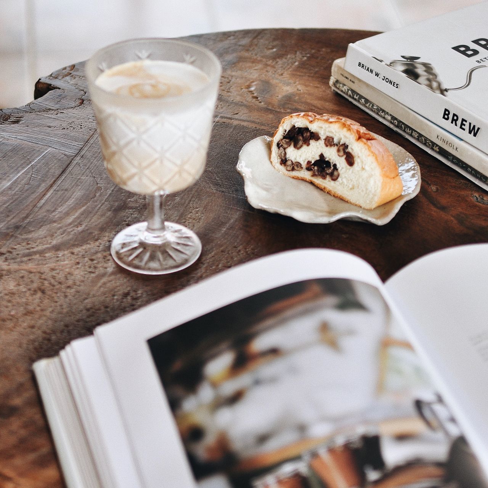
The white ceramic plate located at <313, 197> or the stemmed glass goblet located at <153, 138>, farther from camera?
the white ceramic plate
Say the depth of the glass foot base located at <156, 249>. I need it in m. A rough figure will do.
approx. 0.57m
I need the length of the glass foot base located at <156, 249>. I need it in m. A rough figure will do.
approx. 0.06m
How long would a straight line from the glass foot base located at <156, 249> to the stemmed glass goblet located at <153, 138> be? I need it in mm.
approx. 92mm
